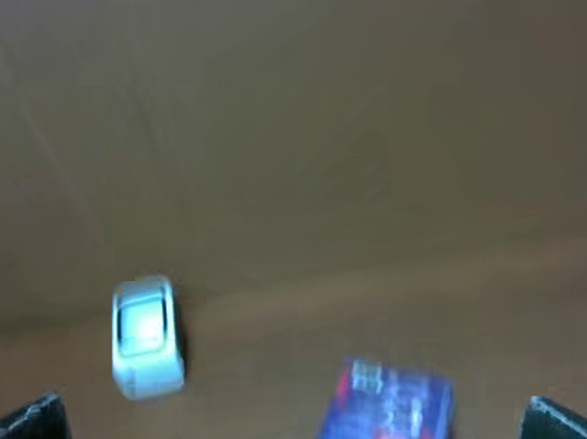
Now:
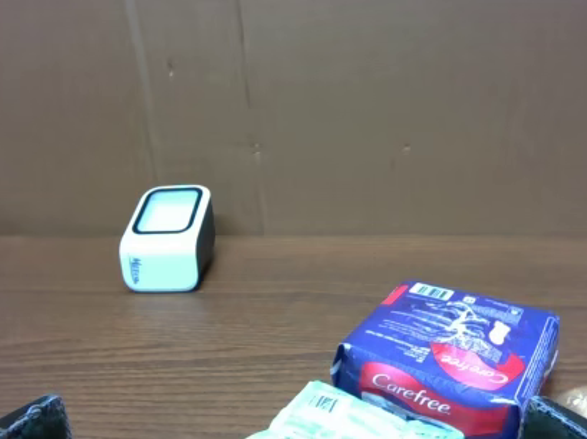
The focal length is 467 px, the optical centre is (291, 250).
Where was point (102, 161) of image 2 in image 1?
[57, 267]
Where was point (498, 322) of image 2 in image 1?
[414, 398]
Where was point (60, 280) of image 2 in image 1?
[64, 390]
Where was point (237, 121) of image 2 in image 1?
[173, 217]
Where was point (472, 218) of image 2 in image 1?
[384, 249]
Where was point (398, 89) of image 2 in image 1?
[305, 172]
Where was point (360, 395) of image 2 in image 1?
out of view
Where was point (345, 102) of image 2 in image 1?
[263, 188]
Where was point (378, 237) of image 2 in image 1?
[313, 278]
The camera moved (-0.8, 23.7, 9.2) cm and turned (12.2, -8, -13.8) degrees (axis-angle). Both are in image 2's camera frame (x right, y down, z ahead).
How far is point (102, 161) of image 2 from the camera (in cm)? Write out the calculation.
Match in image 1: (57, 267)
Lens distortion: small
With the camera's turn undone = (57, 267) rotated by (-12.2, 8, 13.8) degrees = (121, 317)
Disparity in y = 317 - 161 = 156 px
Pixels from centre = 317 - 250 = 67 px
Depth = (focal length * move down - pixels from centre * move ahead) / disparity = (467 * 23.7 - 67 * 9.2) / 156 = (11067.9 - 616.4) / 156 = 10451.5 / 156 = 67.0 cm
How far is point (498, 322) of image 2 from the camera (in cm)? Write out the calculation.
Match in image 1: (414, 398)
Lens distortion: small
With the camera's turn undone = (414, 398) rotated by (-12.2, 8, 13.8) degrees = (445, 566)
Disparity in y = 566 - 322 = 244 px
Pixels from centre = 566 - 250 = 316 px
Depth = (focal length * move down - pixels from centre * move ahead) / disparity = (467 * 23.7 - 316 * 9.2) / 244 = (11067.9 - 2907.2) / 244 = 8160.7 / 244 = 33.4 cm
